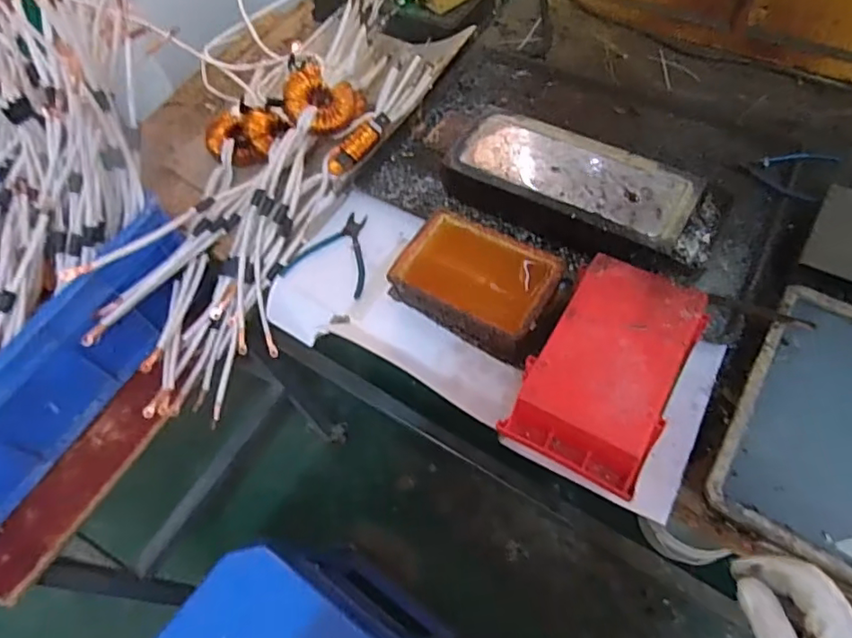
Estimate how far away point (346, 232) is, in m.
0.839
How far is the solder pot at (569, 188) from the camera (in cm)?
81.7
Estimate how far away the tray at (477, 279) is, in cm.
75.1
